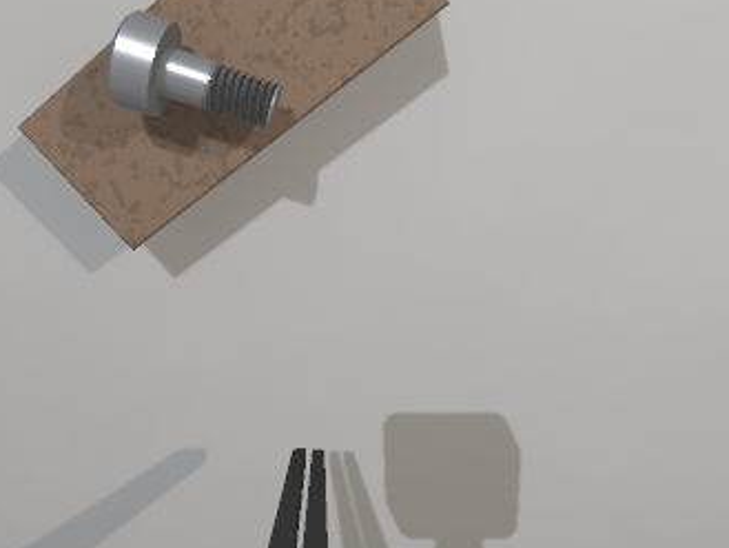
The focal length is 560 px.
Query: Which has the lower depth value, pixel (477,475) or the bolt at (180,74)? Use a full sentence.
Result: Measured from the camera, the closer of pixel (477,475) and the bolt at (180,74) is the bolt at (180,74).
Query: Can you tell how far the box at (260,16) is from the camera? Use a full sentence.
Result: Along the camera's viewing axis, the box at (260,16) is 11.5 cm out.
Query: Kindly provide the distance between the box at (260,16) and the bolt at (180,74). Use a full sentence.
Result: Going straight from the box at (260,16) to the bolt at (180,74) covers 2.3 cm.
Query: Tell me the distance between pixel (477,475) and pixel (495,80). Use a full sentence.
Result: Measured in 3D, the distance from pixel (477,475) to pixel (495,80) is 12.5 cm.
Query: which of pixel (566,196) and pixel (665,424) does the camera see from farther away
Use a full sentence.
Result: Seen from the camera, of pixel (566,196) and pixel (665,424) the further one is pixel (665,424).
